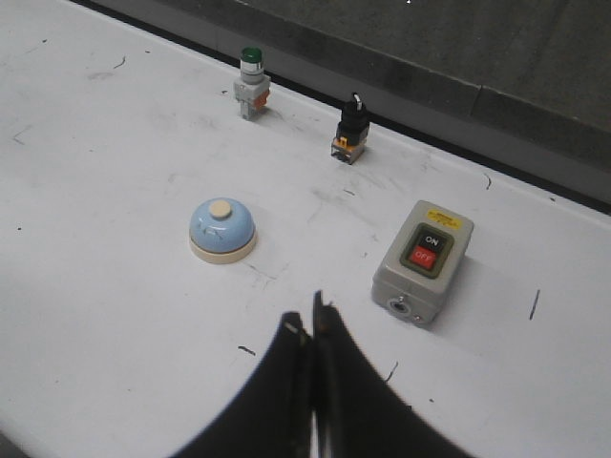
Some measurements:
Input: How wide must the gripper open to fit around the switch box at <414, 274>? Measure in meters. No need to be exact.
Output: Approx. 0.05 meters.
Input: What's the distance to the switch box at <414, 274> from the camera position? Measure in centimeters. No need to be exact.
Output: Approx. 38 centimeters.
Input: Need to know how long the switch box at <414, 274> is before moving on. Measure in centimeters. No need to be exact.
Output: Approx. 11 centimeters.
